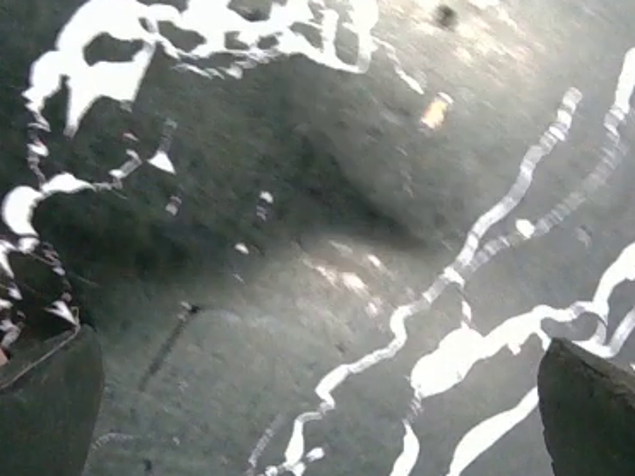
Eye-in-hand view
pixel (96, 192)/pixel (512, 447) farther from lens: Pixel (512, 447).
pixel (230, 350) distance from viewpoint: 7 inches.
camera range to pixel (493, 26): 6 inches.
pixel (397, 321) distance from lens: 7 inches.
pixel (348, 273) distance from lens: 7 inches.
